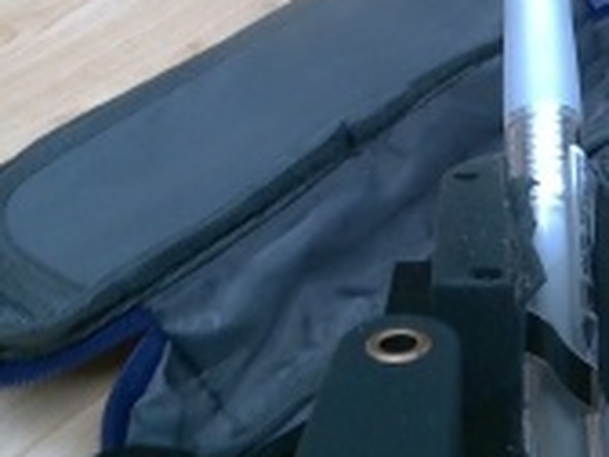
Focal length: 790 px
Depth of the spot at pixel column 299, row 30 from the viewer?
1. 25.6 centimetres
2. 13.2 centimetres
1
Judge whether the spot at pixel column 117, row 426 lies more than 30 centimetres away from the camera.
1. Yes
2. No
2
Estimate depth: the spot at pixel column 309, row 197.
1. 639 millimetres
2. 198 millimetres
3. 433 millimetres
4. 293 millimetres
2
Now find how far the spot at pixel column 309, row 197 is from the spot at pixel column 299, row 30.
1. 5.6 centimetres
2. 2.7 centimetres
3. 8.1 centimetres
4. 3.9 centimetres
3
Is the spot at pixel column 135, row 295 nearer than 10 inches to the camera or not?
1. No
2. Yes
2
